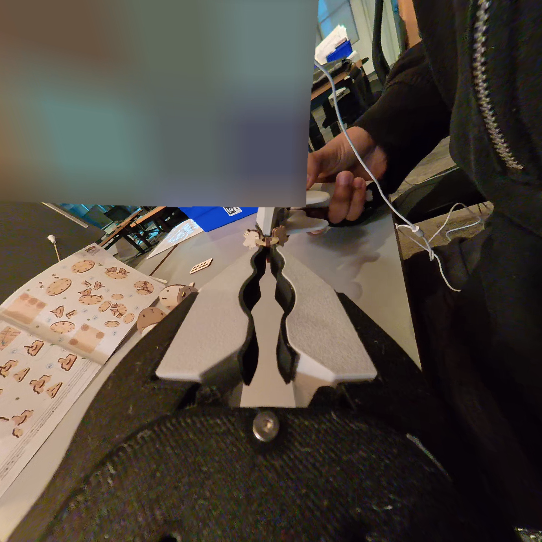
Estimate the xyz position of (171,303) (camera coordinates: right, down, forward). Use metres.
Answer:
(-0.135, 0.044, 0.306)

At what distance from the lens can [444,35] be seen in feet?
0.551

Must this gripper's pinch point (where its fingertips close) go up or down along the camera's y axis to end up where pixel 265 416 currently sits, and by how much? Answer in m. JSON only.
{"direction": "down", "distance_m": 0.048}

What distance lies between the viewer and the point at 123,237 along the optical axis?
4547 mm

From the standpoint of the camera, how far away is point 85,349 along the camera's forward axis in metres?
0.369

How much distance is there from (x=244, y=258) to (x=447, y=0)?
21.4cm

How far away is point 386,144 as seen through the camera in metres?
0.259

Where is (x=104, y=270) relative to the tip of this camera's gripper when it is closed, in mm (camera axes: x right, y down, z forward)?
(-316, 14, 279)

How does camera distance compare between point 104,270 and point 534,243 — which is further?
point 104,270

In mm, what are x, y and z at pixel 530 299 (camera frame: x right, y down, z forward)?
(140, 15, 123)

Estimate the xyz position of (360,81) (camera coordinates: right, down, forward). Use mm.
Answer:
(499, -1054, 1262)

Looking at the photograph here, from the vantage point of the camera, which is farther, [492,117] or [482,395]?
[482,395]

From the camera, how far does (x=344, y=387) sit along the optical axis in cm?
6.2

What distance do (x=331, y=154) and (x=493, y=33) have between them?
15.9cm

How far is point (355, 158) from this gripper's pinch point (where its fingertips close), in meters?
0.168

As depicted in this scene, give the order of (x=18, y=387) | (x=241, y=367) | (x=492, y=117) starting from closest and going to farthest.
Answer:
1. (x=241, y=367)
2. (x=492, y=117)
3. (x=18, y=387)

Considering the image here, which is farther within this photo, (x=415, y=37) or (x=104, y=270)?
(x=415, y=37)

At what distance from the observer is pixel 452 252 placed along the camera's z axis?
0.264 m

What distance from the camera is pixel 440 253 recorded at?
27.3 centimetres

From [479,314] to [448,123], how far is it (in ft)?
0.785

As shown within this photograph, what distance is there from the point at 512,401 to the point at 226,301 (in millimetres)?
158

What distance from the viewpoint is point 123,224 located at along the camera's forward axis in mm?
3825

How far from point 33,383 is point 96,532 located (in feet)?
1.433

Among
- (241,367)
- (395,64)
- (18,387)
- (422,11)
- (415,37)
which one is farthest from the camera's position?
(415,37)

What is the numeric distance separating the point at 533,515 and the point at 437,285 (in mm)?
157

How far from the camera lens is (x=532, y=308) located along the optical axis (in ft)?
0.398

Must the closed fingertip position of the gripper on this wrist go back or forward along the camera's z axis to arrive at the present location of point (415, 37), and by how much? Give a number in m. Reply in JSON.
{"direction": "forward", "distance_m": 1.718}
